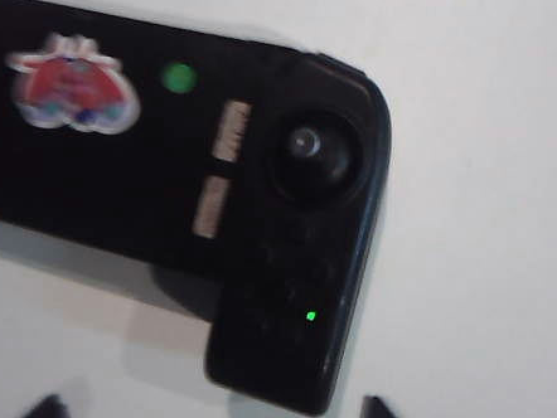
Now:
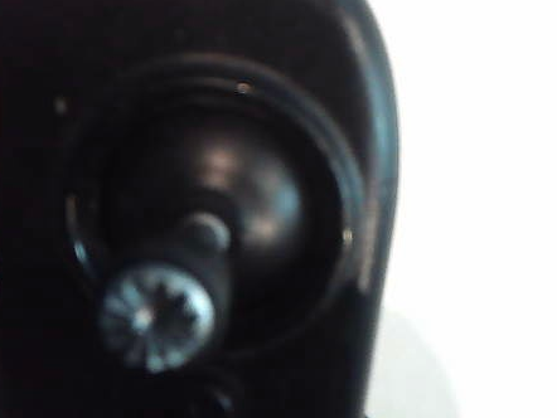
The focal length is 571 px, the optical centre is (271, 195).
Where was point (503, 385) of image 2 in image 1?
[442, 261]
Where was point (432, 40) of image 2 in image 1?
[402, 74]
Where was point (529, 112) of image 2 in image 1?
[448, 109]
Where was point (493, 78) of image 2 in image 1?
[430, 92]
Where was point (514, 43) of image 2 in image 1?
[440, 76]
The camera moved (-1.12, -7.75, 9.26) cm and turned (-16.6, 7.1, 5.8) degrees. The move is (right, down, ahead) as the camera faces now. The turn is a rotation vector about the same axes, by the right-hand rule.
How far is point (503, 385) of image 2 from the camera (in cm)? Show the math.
Same point in image 1: (442, 261)
Lens distortion: small
Without the rotation = (442, 261) rotated by (16.6, -7.1, -5.8) degrees = (366, 81)
Shift in y = 81 - 385 = -304 px
Pixels from centre = 81 - 195 = -114 px
Depth = (focal length * move down - pixels from centre * move ahead) / shift = (571 * (-7.75) - (-114) * 9.26) / (-304) = (-4425.25 - (-1055.64)) / (-304) = -3369.61 / (-304) = 11.1 cm
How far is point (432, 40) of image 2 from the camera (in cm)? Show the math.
Same point in image 1: (402, 74)
Lens distortion: small
Without the rotation = (402, 74) rotated by (16.6, -7.1, -5.8) degrees = (317, -122)
Shift in y = -122 - 40 = -162 px
Pixels from centre = -122 - 195 = -317 px
Depth = (focal length * move down - pixels from centre * move ahead) / shift = (571 * (-7.75) - (-317) * 9.26) / (-162) = (-4425.25 - (-2935.42)) / (-162) = -1489.83 / (-162) = 9.2 cm
